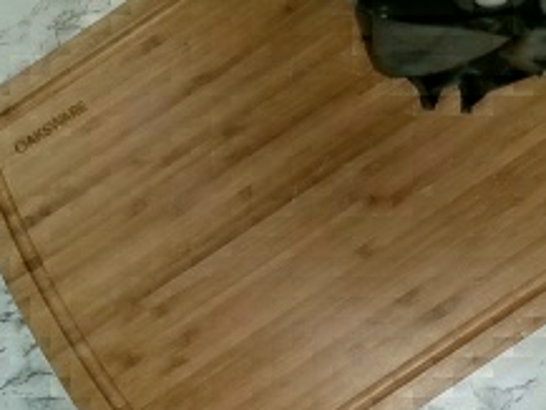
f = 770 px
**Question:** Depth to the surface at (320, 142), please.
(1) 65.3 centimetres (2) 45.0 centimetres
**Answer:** (2) 45.0 centimetres

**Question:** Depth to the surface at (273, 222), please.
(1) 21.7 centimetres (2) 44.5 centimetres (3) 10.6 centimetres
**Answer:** (2) 44.5 centimetres

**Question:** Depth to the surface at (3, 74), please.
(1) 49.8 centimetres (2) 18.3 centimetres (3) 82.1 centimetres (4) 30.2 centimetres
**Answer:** (1) 49.8 centimetres

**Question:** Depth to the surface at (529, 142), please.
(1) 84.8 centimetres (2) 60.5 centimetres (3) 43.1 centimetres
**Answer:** (3) 43.1 centimetres

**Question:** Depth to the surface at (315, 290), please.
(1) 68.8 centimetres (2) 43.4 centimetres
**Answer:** (2) 43.4 centimetres

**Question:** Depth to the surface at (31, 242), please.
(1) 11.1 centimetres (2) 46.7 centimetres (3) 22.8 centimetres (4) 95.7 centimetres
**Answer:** (2) 46.7 centimetres

